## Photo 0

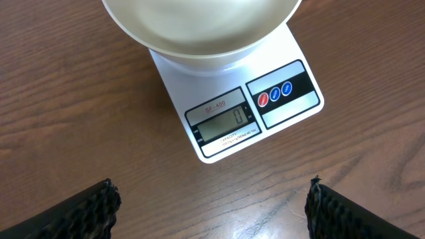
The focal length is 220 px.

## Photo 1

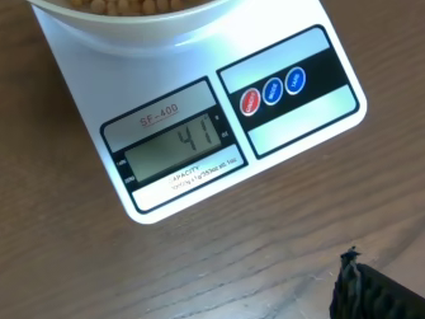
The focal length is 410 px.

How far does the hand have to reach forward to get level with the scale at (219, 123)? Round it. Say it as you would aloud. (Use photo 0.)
fourteen centimetres

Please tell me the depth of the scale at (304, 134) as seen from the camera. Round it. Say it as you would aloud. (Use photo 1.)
twenty-three centimetres

